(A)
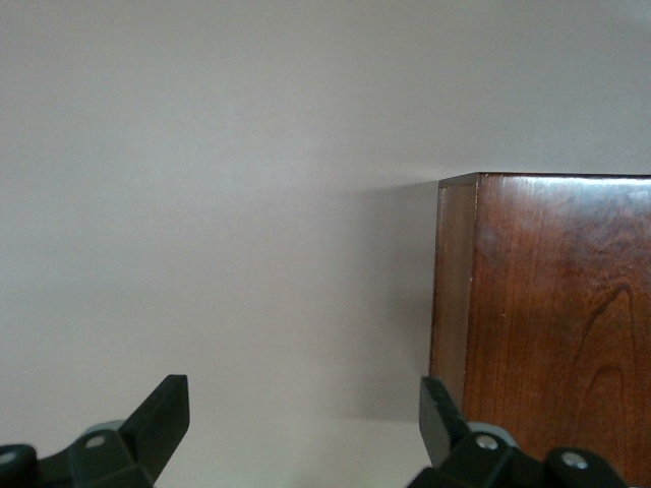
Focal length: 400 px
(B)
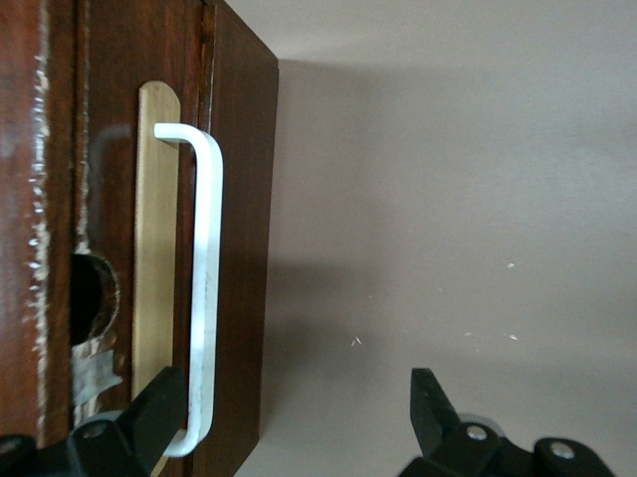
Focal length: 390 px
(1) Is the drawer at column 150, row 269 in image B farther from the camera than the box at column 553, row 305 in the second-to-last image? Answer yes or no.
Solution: no
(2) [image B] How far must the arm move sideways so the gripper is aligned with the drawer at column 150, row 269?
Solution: 0.075 m left
